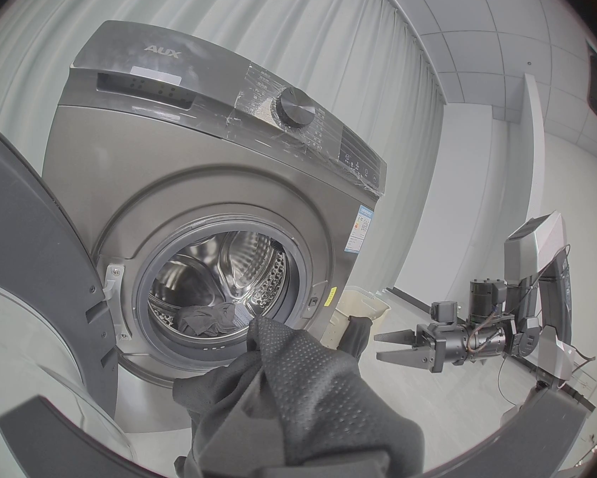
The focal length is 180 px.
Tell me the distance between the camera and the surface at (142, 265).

0.191 m.

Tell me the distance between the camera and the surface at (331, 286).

0.429 m.

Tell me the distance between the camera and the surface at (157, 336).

0.230 m.

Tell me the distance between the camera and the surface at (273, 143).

0.237 m.

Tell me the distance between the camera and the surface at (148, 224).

0.187 m.

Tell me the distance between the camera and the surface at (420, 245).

2.134 m.

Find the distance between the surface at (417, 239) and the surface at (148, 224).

Looks like 2.635 m.

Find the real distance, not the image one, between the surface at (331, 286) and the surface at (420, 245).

I get 2.267 m.

